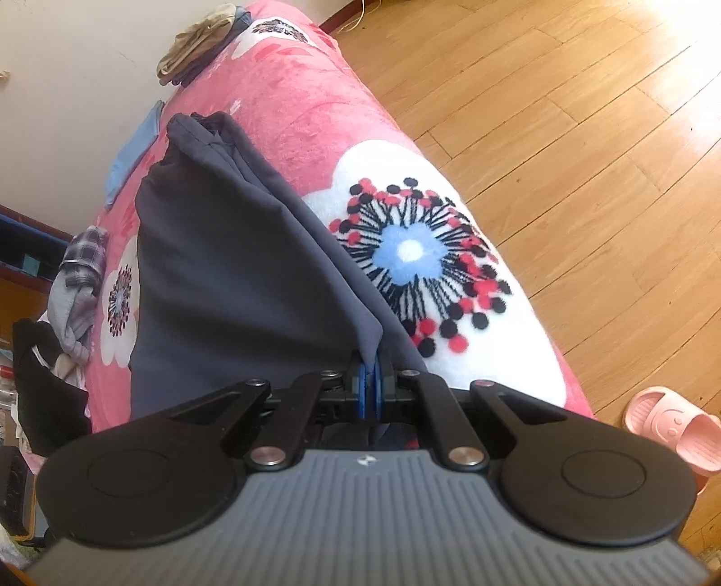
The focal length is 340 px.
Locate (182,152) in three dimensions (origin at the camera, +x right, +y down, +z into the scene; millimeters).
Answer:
(-212, -153, 329)

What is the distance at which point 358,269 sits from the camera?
6.94 inches

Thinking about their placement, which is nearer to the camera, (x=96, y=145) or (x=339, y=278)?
(x=339, y=278)

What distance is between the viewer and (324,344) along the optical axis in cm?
16.7

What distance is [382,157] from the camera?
22.9 centimetres

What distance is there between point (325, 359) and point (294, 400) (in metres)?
0.084

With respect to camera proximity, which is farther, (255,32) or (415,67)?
(415,67)

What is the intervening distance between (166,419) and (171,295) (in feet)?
0.777

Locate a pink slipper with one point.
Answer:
(671,428)

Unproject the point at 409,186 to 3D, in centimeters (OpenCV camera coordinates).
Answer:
(2.8, -6.4, 21.2)

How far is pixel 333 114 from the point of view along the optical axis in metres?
0.269

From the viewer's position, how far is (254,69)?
0.395 meters

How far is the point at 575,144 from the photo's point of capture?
61.5 cm

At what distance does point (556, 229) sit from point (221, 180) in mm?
631

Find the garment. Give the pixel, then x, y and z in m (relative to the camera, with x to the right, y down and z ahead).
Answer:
(225,270), at (-0.102, -0.011, 0.230)

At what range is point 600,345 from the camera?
0.532 metres

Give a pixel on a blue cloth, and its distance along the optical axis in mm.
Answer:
[134, 149], 694 mm

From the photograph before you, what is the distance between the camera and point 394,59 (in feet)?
3.283

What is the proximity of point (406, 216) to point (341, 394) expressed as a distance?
0.421ft

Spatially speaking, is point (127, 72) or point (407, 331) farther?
point (127, 72)
